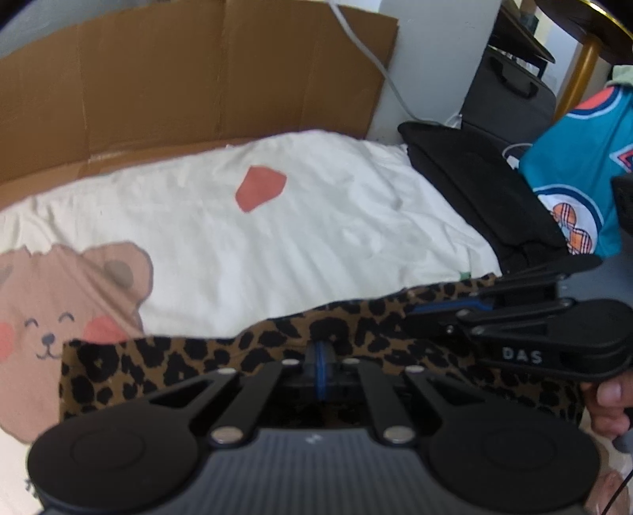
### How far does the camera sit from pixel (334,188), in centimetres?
30 centimetres or so.

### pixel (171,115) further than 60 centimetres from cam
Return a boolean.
False

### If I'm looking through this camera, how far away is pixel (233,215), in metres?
The depth is 0.25 metres.

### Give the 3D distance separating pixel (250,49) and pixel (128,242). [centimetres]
Straight line: 27 centimetres.

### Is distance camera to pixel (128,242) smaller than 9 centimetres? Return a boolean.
False

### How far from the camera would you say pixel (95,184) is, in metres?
About 0.25 metres.

